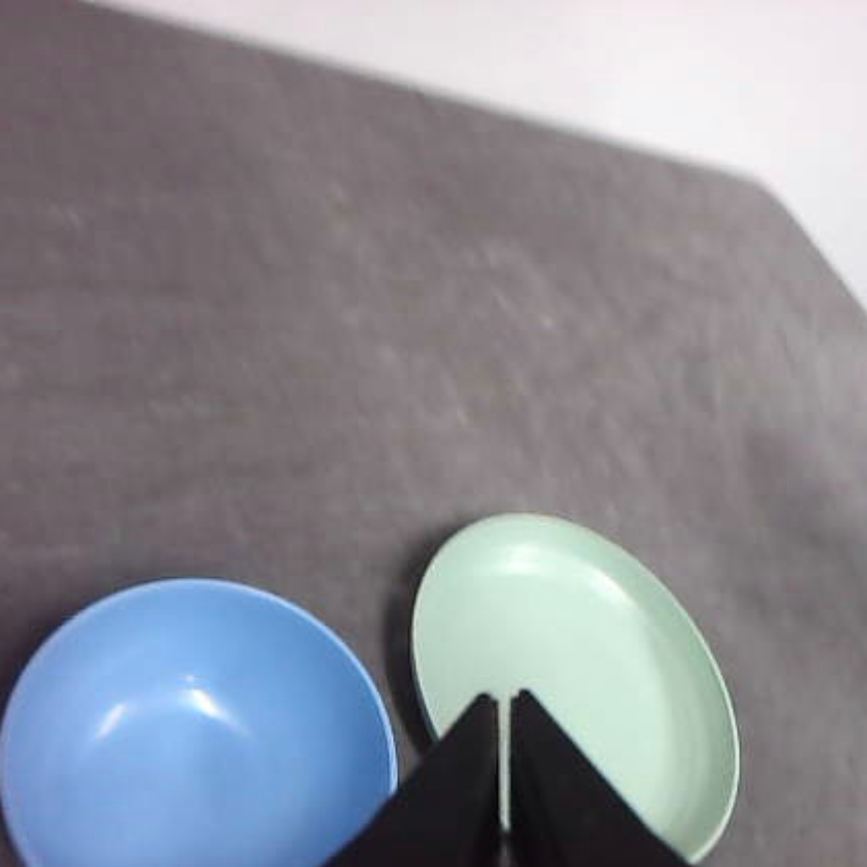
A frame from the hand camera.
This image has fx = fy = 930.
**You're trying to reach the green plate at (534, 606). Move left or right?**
right

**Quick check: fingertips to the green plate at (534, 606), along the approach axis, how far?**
~14.2 inches

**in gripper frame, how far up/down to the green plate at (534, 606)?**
down 6.6 inches

